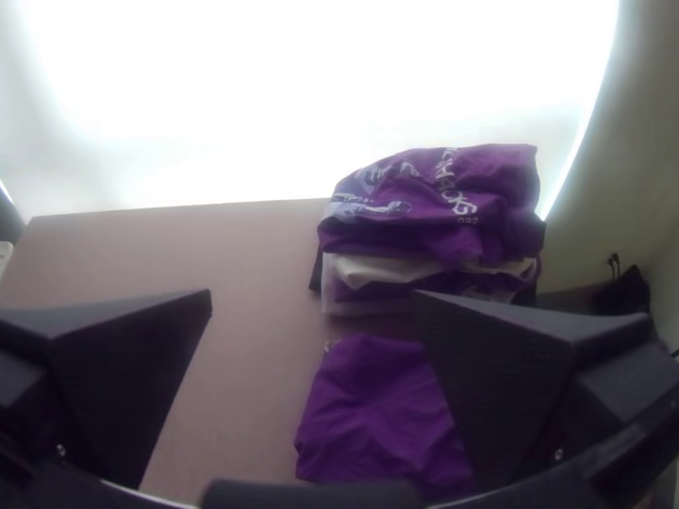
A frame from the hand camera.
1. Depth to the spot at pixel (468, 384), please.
7.5cm
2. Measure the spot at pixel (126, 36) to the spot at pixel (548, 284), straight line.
154.5cm
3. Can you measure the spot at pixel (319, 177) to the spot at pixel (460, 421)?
68.1cm
